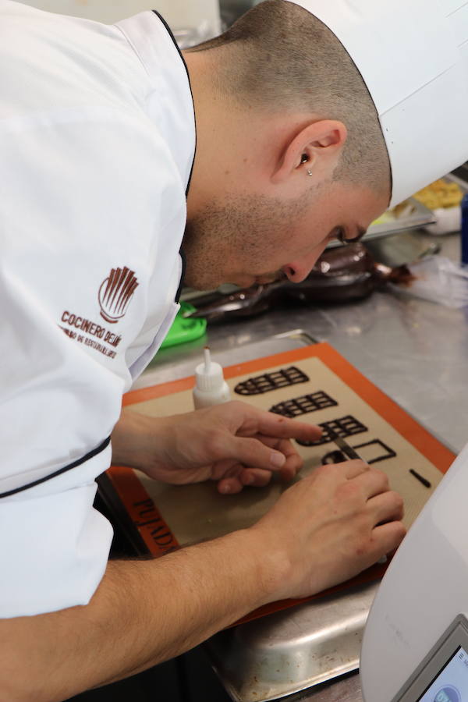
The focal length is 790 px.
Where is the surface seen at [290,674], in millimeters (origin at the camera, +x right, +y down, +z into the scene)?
(52, 300, 730)

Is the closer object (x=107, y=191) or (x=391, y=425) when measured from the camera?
(x=107, y=191)

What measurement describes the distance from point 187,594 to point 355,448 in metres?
0.36

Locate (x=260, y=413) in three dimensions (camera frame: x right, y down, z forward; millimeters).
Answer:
(35, 81, 1032)

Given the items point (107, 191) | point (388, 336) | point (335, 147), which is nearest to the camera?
point (107, 191)

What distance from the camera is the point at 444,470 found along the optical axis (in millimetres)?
971

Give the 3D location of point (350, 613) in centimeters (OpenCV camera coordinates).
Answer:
(12, 26, 79)

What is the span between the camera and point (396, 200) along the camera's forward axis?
37.7 inches

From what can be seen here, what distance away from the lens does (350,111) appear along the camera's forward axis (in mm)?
831

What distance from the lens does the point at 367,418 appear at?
1.08m

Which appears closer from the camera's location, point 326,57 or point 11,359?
point 11,359

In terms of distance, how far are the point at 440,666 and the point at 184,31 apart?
1811 millimetres

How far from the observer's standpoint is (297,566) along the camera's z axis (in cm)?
81

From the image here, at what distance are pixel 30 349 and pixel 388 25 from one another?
524mm

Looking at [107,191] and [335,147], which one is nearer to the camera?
[107,191]

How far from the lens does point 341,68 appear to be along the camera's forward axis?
0.82 metres

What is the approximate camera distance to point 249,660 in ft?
2.46

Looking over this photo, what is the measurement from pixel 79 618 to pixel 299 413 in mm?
511

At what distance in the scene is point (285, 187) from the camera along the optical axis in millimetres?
848

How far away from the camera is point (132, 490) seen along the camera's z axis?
1.01 meters

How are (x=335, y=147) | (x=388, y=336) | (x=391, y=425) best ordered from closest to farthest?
(x=335, y=147), (x=391, y=425), (x=388, y=336)

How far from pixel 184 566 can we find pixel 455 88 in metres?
0.59

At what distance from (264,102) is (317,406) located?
47 cm
